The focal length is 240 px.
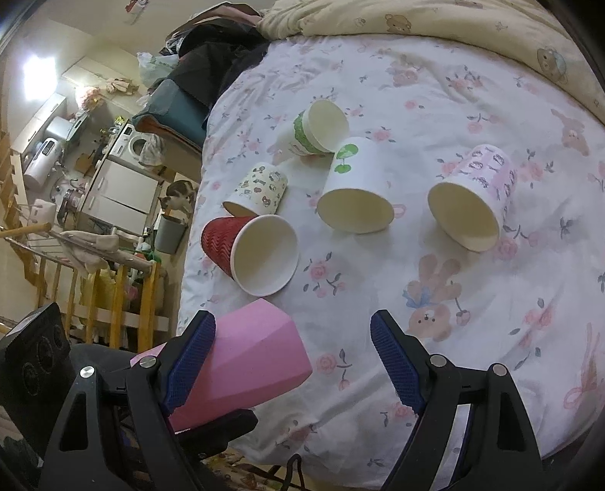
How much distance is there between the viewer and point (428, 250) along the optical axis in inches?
7.60

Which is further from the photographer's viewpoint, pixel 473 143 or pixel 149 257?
pixel 149 257

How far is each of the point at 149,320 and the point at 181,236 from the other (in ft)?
2.100

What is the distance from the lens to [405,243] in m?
0.209

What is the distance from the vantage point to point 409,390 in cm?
6.8

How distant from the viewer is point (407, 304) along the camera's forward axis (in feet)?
0.613

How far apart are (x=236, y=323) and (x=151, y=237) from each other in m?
2.362

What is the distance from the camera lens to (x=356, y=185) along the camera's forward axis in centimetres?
18.4

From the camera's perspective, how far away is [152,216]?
2273mm

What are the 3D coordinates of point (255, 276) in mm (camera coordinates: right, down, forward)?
(-52, 34, 256)

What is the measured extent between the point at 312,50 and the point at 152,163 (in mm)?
743

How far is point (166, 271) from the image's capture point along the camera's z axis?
5.128 feet

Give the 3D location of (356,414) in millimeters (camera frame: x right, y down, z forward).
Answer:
(49, 147, 163)

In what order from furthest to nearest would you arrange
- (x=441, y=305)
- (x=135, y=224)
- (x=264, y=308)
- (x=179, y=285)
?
(x=135, y=224) → (x=179, y=285) → (x=441, y=305) → (x=264, y=308)

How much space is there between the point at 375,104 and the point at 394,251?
22.3 centimetres

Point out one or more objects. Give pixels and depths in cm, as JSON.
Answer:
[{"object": "white floral quilt", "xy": [436, 302], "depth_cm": 17.2}]

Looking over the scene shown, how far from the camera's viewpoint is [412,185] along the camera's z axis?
223 millimetres

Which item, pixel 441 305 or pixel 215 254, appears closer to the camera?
pixel 441 305
